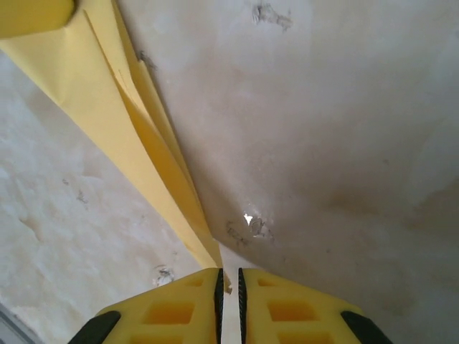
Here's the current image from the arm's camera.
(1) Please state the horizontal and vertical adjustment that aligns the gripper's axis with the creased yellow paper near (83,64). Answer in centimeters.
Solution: 6.7 left, then 6.3 up
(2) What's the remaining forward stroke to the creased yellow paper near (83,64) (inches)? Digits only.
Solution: 2.7
